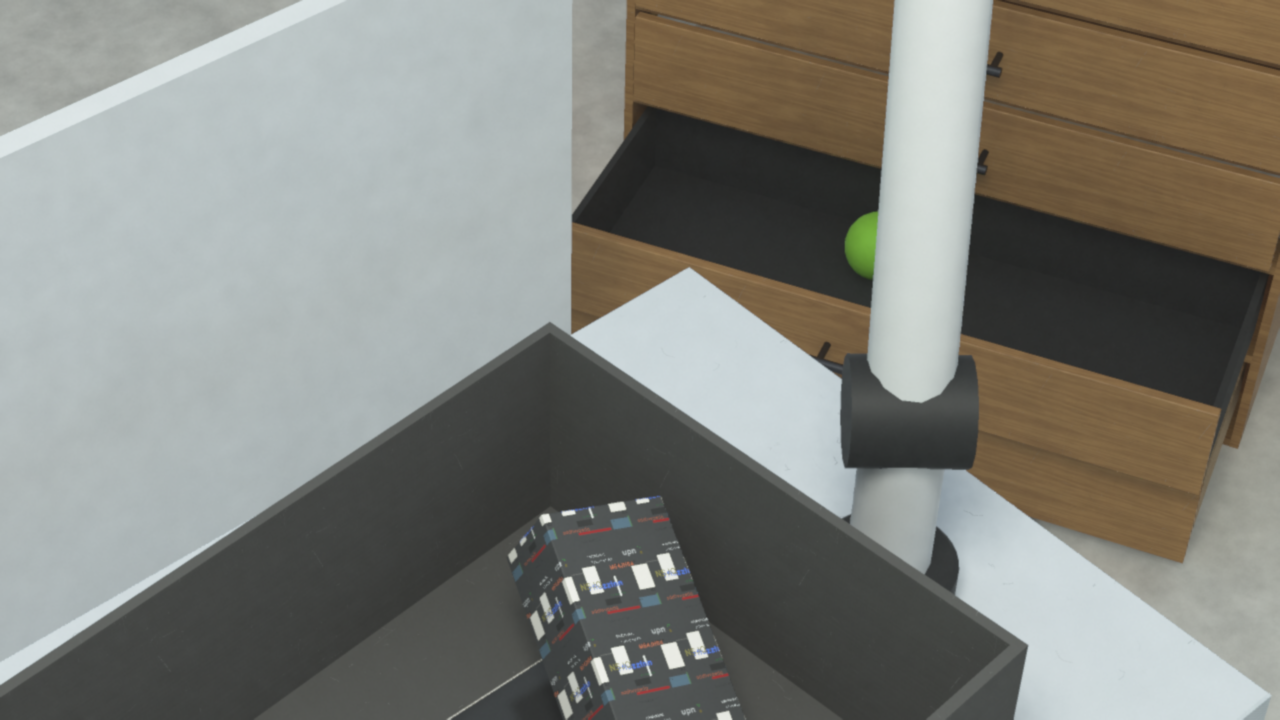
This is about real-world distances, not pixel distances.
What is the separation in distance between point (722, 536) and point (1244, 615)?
113.7 cm

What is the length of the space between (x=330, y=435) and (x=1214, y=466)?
1.139 m

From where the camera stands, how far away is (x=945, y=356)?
1.529m

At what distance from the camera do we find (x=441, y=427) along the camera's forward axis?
5.205ft

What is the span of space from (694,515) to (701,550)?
0.095 ft

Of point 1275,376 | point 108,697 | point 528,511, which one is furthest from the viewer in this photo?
point 1275,376

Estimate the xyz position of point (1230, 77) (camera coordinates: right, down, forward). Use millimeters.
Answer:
(587, -281, 2431)

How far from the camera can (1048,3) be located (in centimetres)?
246.0

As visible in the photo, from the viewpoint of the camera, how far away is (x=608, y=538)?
1.553 metres

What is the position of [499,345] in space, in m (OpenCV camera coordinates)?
(-0.120, -0.012, 2.093)

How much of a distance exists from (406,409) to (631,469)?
0.456 meters

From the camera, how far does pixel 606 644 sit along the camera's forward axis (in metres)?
1.513

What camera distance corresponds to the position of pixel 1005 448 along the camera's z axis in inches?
102.19

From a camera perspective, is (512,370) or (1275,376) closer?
(512,370)

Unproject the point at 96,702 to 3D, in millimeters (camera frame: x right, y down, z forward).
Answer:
(-324, 204, 1459)

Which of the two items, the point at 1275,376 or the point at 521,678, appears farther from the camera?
the point at 1275,376

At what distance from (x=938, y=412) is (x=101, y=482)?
0.668 m

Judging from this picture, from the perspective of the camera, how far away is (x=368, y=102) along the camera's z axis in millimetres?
1819

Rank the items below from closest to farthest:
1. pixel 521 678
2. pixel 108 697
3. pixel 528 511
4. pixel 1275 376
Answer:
1. pixel 108 697
2. pixel 521 678
3. pixel 528 511
4. pixel 1275 376

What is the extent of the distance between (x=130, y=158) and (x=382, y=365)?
37.2 cm

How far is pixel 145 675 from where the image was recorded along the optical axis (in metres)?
1.482

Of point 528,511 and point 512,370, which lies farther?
point 528,511

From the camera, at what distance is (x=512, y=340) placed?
82.75 inches
